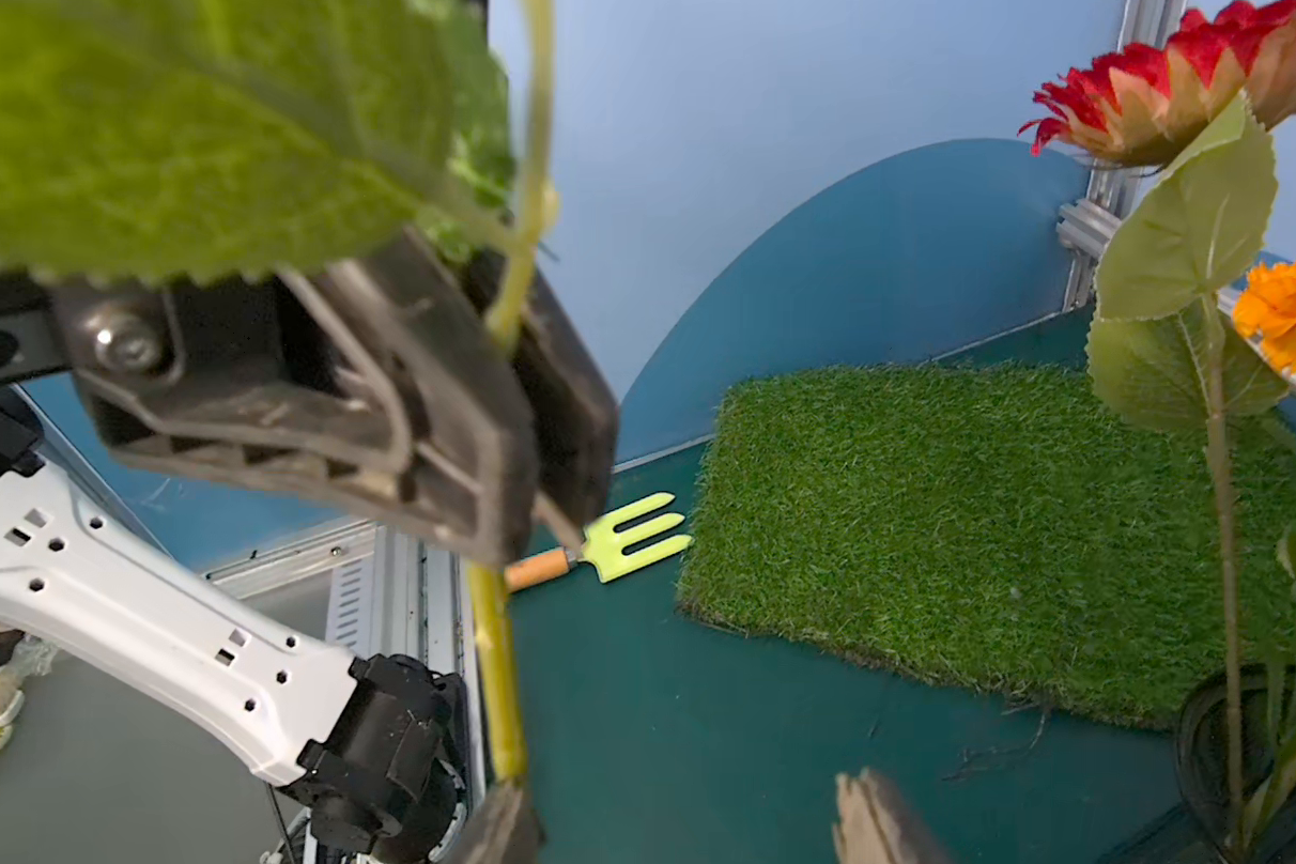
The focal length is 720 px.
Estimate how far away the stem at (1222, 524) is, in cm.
24.6
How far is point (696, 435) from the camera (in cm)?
80.9
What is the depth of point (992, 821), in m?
0.462
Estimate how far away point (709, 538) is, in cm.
65.9
